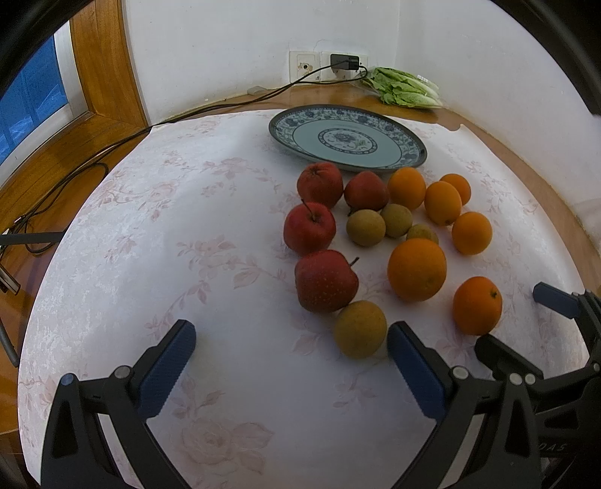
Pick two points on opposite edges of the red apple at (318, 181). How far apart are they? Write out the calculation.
True span ≈ 3.0 cm
Endpoints: (299, 176), (343, 189)
Span in the image = √((343 − 299)² + (189 − 176)²) = 46 px
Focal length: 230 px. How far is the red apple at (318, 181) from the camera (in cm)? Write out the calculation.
Distance = focal length × true span ÷ span in the image = 230 × 3.0 ÷ 46 = 15.0 cm
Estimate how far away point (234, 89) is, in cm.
38.1
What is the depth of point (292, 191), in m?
0.178
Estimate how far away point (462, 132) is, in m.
0.304
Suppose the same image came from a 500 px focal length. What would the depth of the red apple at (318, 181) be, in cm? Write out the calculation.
Distance = focal length × true span ÷ span in the image = 500 × 3.0 ÷ 46 = 32.6 cm
